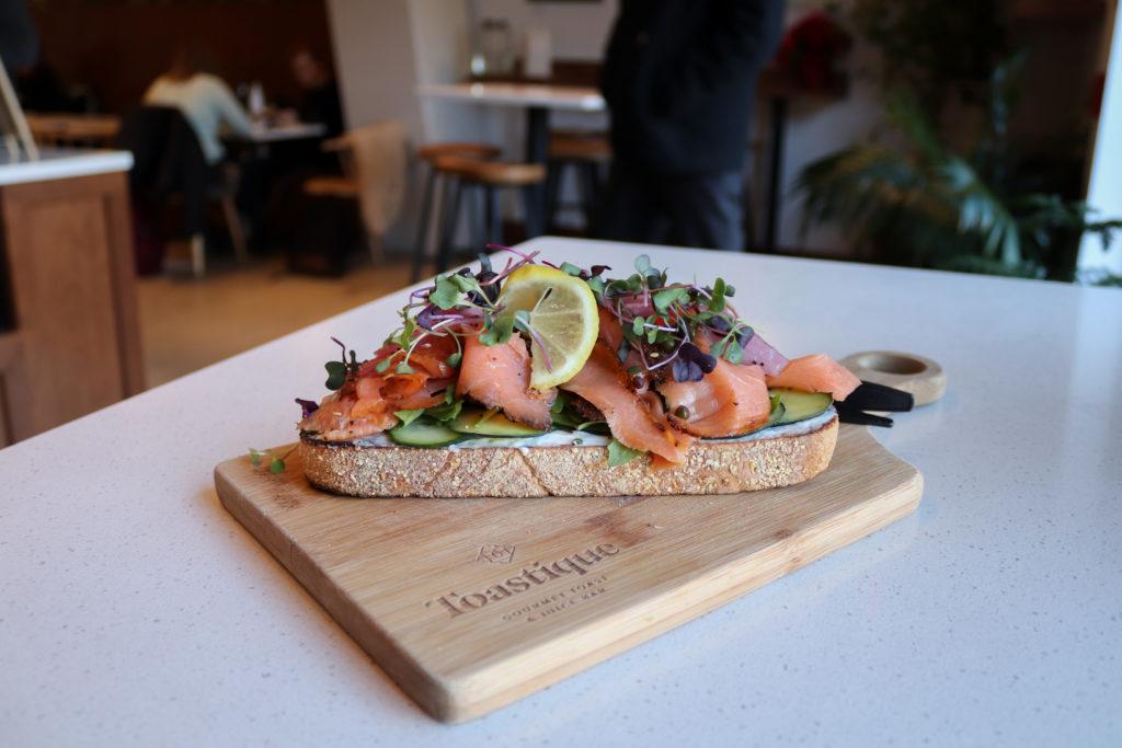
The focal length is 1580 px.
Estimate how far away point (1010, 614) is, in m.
0.444
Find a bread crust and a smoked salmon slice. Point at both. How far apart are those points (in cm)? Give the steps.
Bread crust: at (564, 470), depth: about 48.9 cm
Smoked salmon slice: at (626, 407), depth: about 49.2 cm
Offset in the image plane: about 2.7 cm
Depth offset = 49.2 - 48.9 = 0.3 cm
Straight-line distance = sqrt(offset in the image plane^2 + depth offset^2) = sqrt(2.7^2 + 0.3^2) = 2.7 cm
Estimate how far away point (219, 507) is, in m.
0.504
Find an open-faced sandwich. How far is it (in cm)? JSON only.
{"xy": [572, 393], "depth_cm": 50.1}
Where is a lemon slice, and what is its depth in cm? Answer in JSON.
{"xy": [553, 321], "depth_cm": 49.4}
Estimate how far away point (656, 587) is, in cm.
43.8
